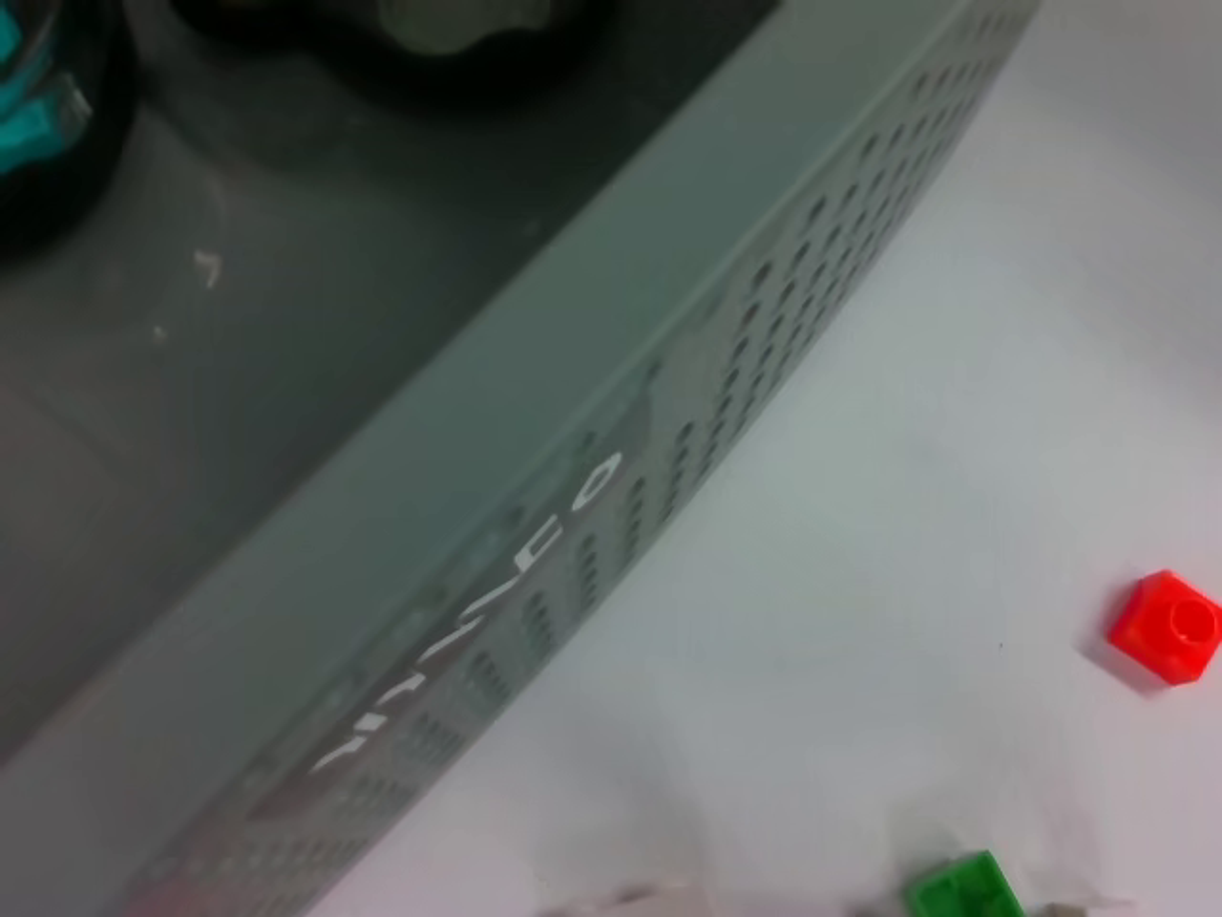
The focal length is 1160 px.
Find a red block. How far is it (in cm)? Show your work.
Location: (1169, 629)
Endpoints: (1144, 666), (1196, 590)
Size in pixels = √((1196 − 1144)² + (666 − 590)²) = 92 px
Real size ≈ 1.7 cm
Distance from the camera = focal length × real size ÷ size in pixels = 1160 × 1.7 ÷ 92 = 21.4 cm
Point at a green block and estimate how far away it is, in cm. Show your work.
Location: (965, 889)
Endpoints: (913, 884), (1007, 884)
Size in pixels = 1007 − 913 = 94 px
Real size ≈ 1.6 cm
Distance from the camera = focal length × real size ÷ size in pixels = 1160 × 1.6 ÷ 94 = 19.7 cm
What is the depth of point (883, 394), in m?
0.241
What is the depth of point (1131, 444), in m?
0.239
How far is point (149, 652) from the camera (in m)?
0.068
